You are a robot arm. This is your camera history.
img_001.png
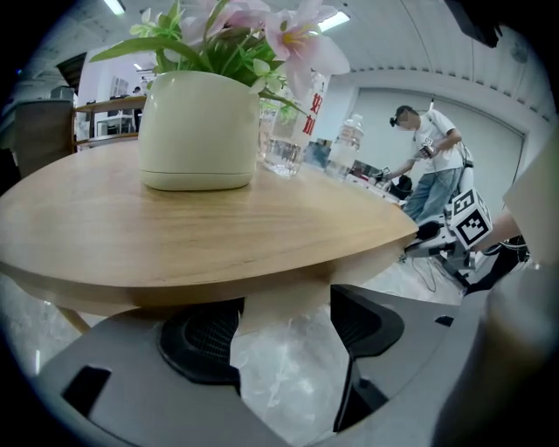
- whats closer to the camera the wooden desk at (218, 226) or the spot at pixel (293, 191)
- the wooden desk at (218, 226)
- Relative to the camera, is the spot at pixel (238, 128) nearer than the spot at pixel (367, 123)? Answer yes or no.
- yes
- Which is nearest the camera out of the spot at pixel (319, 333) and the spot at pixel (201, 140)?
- the spot at pixel (201, 140)
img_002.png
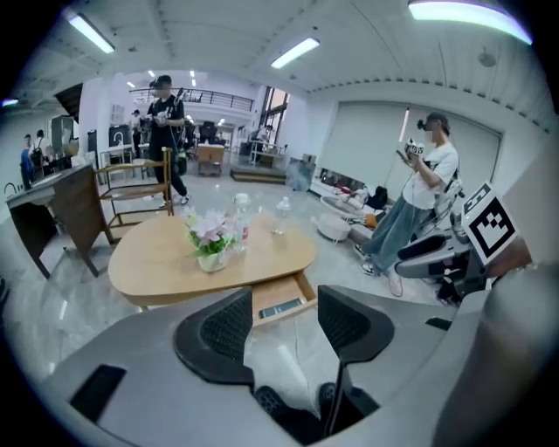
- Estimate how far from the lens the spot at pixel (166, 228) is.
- about 53.2 cm
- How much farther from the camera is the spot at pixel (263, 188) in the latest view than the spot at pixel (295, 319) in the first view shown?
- 232.2 cm
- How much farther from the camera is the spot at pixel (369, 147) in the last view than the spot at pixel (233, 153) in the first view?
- 201.6 cm
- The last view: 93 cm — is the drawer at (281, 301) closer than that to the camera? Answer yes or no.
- yes
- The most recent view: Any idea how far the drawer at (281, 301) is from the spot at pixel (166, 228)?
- about 64.1 cm
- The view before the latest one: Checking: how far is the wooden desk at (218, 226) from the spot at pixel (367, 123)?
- about 324.8 cm
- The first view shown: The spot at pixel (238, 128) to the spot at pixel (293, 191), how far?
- about 8.0 cm
